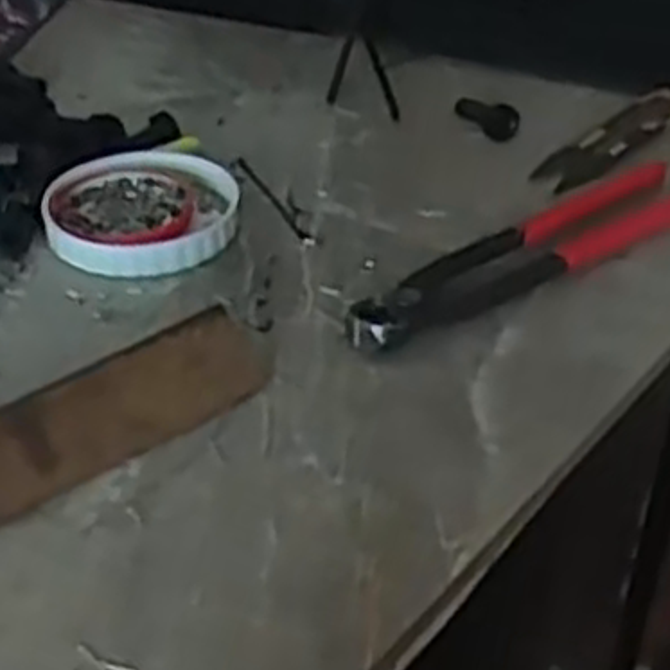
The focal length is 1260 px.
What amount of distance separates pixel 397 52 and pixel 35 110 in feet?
0.71

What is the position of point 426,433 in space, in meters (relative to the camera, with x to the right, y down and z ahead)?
(0.033, 0.036, 0.470)

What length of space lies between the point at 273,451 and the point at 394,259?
5.46 inches

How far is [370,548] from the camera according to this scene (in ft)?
1.38

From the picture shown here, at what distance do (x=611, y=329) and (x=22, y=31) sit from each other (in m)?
0.45

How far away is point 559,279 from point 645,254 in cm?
5.1

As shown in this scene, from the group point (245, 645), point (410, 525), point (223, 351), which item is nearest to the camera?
point (245, 645)

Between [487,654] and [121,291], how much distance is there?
23.52 inches

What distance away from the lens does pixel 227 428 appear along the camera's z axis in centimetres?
46.8

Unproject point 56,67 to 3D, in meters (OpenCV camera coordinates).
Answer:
(-0.172, -0.166, 0.768)

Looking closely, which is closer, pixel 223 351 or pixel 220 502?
pixel 220 502

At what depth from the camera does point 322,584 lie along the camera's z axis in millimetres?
407

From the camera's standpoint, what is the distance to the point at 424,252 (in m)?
0.57

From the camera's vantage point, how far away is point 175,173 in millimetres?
612

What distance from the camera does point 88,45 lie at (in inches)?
30.95

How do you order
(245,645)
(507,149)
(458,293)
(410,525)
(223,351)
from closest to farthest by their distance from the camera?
(245,645) → (410,525) → (223,351) → (458,293) → (507,149)

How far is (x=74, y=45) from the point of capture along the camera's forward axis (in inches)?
30.88

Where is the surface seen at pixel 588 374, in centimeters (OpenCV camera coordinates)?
(9.7, 1.5, 50.2)

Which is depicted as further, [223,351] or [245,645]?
[223,351]

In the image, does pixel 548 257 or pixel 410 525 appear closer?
pixel 410 525

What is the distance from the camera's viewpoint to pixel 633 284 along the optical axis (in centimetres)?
55.7

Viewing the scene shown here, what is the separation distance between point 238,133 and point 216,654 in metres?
0.36

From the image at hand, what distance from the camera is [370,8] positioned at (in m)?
0.83
